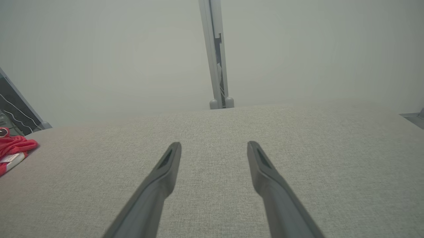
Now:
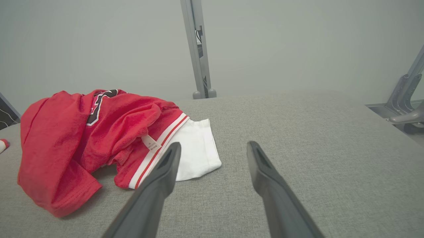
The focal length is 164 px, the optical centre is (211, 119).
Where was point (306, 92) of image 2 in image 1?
[338, 103]
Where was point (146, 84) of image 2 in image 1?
[163, 92]
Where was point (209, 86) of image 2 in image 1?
[227, 94]
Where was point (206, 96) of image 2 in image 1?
[223, 104]
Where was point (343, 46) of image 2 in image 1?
[373, 50]
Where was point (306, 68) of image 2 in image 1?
[331, 75]
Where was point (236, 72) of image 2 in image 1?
[255, 79]
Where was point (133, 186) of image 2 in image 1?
hidden
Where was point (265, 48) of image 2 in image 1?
[286, 54]
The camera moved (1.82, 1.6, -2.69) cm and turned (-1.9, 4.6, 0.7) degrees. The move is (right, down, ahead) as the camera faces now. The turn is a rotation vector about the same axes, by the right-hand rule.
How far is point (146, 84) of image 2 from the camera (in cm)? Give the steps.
In image 1: (163, 92)
Lens distortion: small
Without the rotation = (163, 92) rotated by (1.9, -4.6, -0.7) degrees = (148, 86)
Shift in x = 148 - 146 = 2 px, too small to triangulate
Depth ≈ 75.1 cm
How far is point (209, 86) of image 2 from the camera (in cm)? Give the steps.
In image 1: (227, 94)
Lens distortion: small
Without the rotation = (227, 94) rotated by (1.9, -4.6, -0.7) degrees = (213, 88)
Shift in x = 213 - 209 = 4 px, too small to triangulate
Depth ≈ 78.8 cm
